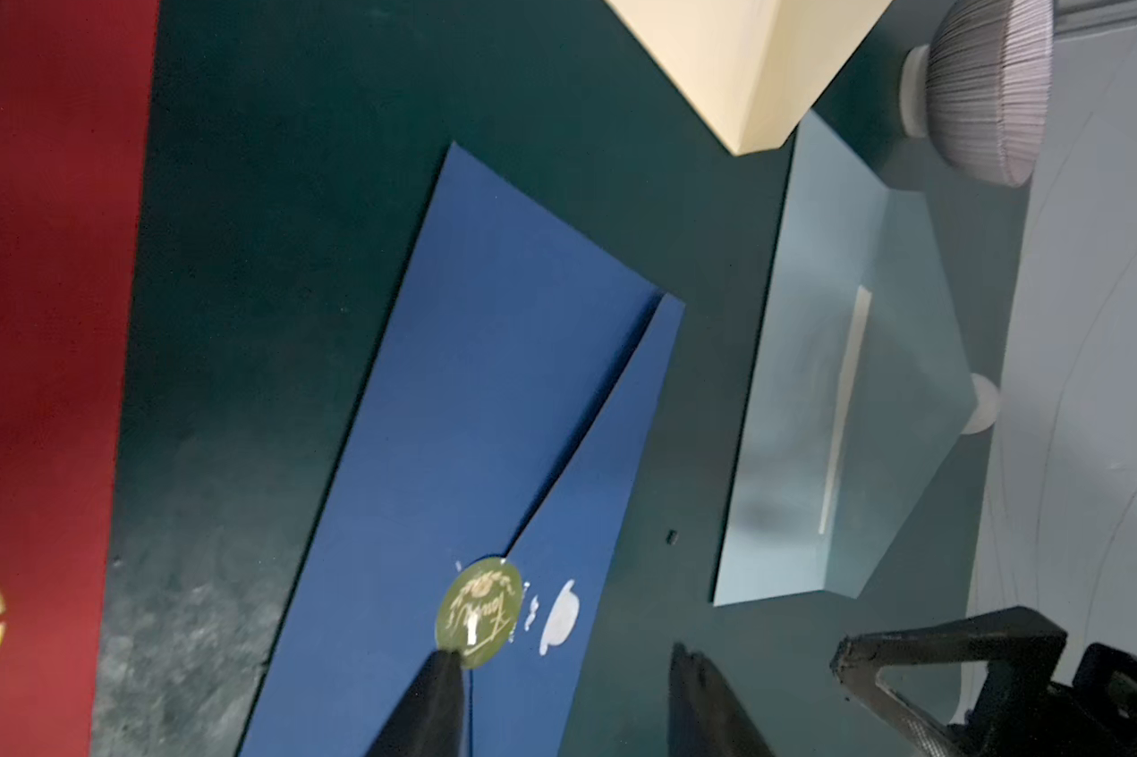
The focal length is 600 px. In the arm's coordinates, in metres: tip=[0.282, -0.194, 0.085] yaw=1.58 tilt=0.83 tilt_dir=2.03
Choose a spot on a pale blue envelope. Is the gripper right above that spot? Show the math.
Pale blue envelope: at (838, 385)
Where the gripper would land: (360, 533)
Offset right in the picture ≈ 0.269 m
Offset up in the picture ≈ -0.004 m
Picture right, in the arm's axes = (cos(yaw), sin(yaw)) = (cos(1.58), sin(1.58)) = (-0.009, 1.000)
Picture up, in the arm's axes = (-sin(yaw), cos(yaw)) = (-1.000, -0.009)
Move = offset right × picture right + offset up × picture up = 0.269 × (-0.009, 1.000) + (-0.004) × (-1.000, -0.009) = (0.002, 0.269) m
New position = tip + move = (0.282, -0.194) + (0.002, 0.269) = (0.284, 0.075) m
Distance to move = √(0.002² + 0.269²) = 0.269 m
Lined up (within 0.02 m)? 0.269 ≥ 0.02, so no
